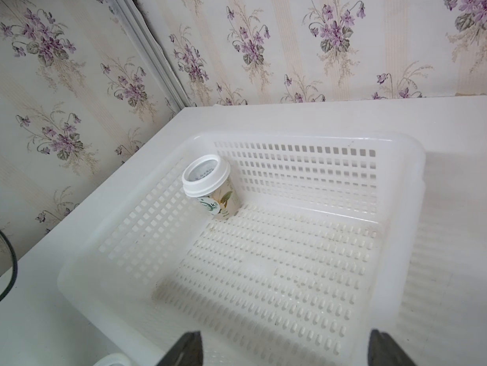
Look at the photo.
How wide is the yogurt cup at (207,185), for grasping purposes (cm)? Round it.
About 7 centimetres.

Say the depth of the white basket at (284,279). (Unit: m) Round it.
About 0.32 metres from the camera.

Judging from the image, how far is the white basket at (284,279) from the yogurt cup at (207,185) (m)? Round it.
Just about 0.16 metres.

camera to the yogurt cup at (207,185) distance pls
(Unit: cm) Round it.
Approximately 37 centimetres.

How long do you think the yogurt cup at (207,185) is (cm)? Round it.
Roughly 10 centimetres at its longest.

